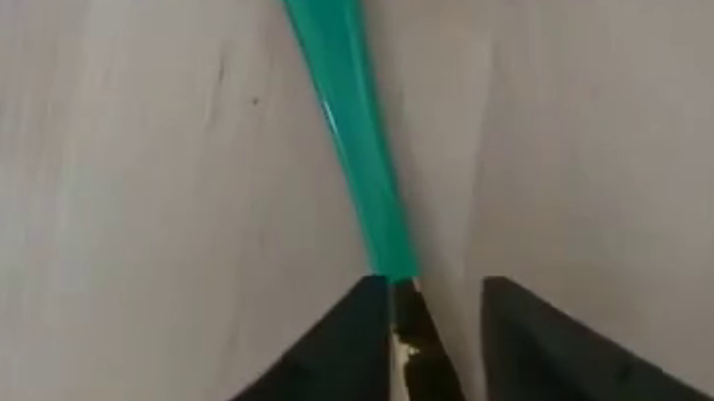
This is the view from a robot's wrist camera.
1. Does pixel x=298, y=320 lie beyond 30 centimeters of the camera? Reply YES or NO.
NO
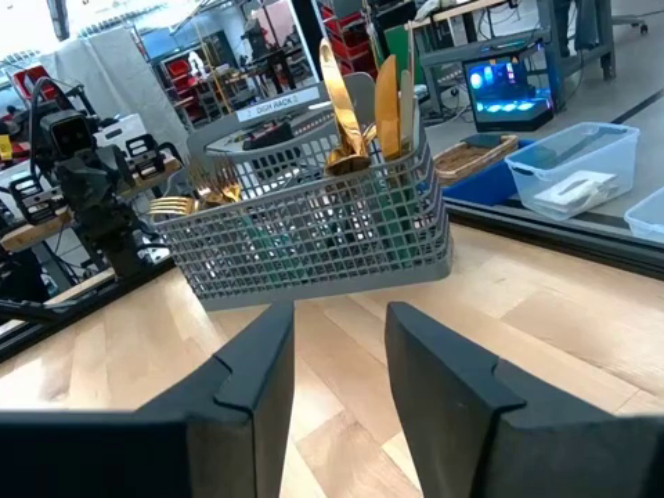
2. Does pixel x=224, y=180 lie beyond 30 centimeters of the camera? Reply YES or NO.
YES
